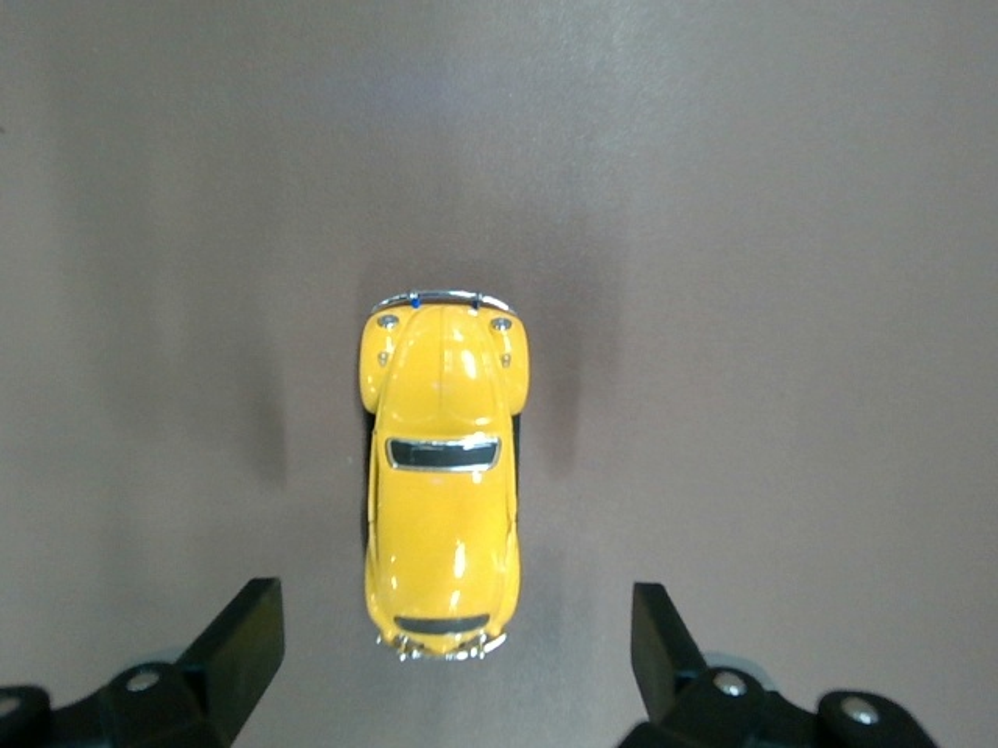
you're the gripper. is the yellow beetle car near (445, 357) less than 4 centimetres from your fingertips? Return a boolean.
False
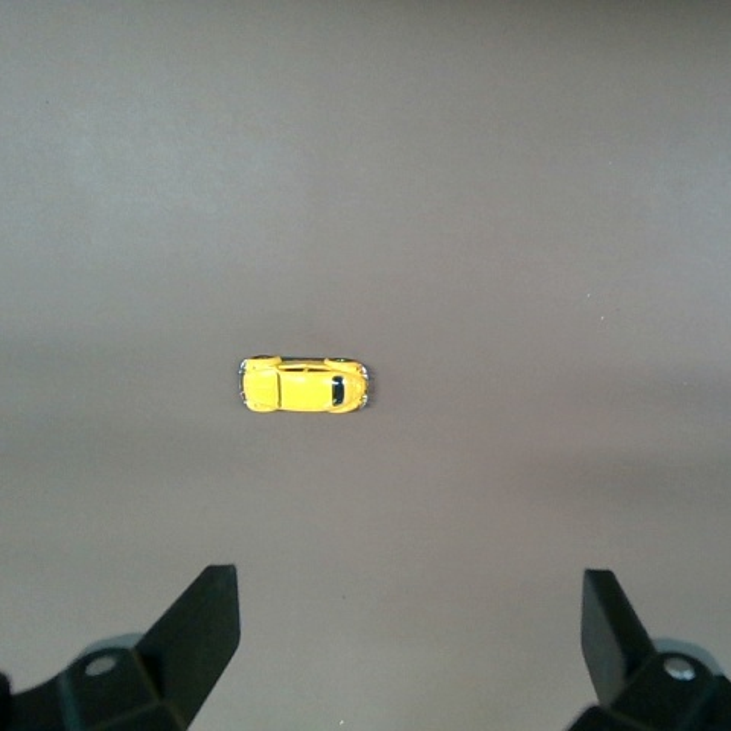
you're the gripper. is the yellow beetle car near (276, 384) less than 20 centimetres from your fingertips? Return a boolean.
False
